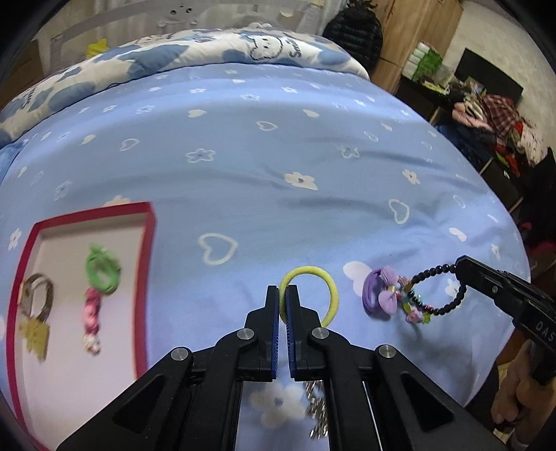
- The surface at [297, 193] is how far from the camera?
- The estimated depth of the surface at [297, 193] from the camera is 24.5 cm.
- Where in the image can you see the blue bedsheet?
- [243, 166]
